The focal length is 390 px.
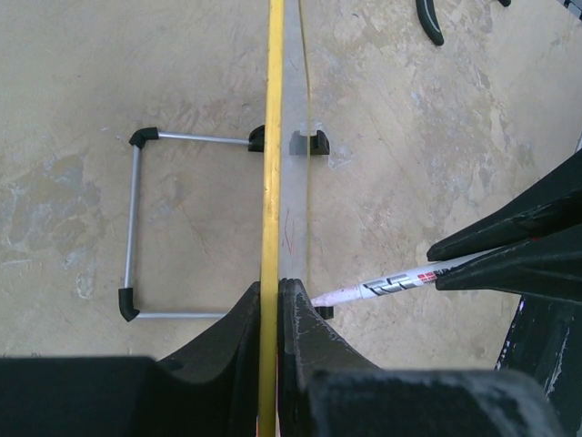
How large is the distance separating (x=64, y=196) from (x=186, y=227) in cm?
9.8

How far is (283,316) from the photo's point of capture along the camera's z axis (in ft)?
0.36

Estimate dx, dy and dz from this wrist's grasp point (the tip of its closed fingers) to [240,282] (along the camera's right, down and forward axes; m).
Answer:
(-0.038, 0.029, 0.187)

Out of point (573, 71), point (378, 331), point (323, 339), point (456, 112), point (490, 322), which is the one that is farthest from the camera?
point (573, 71)

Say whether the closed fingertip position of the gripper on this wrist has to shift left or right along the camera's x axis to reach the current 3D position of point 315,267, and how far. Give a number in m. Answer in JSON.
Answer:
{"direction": "right", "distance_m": 0.027}

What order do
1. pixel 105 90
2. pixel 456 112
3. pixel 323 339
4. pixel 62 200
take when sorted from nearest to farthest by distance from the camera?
pixel 323 339 < pixel 62 200 < pixel 105 90 < pixel 456 112

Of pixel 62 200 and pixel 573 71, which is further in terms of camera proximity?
pixel 573 71

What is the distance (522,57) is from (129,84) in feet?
1.43

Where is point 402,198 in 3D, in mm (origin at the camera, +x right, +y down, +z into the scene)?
(111, -20, 387)

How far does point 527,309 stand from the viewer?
0.40 metres

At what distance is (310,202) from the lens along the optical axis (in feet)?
1.19

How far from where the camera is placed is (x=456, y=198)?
15.87 inches

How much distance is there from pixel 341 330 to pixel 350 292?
0.15 m

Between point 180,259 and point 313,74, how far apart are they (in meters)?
0.22

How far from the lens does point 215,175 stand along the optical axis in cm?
34.4

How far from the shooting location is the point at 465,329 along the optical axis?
38.2cm

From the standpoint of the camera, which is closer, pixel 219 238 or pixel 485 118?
pixel 219 238

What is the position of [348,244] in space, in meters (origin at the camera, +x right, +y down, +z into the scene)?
(0.054, 0.024, 0.366)

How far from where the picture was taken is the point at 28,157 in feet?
1.02

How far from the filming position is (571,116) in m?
0.46

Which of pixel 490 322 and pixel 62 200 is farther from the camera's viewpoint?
pixel 490 322

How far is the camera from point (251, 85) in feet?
1.20

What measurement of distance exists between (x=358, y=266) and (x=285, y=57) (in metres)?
0.25

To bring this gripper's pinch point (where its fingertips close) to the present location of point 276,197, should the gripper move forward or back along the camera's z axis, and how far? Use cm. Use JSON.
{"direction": "back", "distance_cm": 1.9}

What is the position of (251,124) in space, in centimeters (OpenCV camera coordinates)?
(-3.6, -8.6, 36.0)

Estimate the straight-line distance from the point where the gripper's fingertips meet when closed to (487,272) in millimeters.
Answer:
104

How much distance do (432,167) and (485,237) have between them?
228 millimetres
